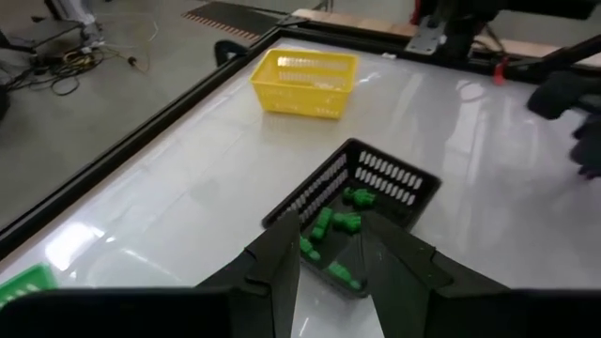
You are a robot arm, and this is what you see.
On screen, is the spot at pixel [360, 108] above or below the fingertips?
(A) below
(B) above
(B)
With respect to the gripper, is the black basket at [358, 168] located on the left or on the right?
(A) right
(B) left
(A)
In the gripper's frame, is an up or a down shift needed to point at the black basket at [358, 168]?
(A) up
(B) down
(B)
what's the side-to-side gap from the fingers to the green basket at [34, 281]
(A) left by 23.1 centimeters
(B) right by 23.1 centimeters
(A)
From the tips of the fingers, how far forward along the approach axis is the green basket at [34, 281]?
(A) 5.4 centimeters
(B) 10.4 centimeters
(B)
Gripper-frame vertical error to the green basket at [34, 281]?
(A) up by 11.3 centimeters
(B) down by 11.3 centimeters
(B)
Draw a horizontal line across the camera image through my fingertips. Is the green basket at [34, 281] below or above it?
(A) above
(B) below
(B)
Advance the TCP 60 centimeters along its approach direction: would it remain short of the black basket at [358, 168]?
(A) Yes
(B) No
(B)
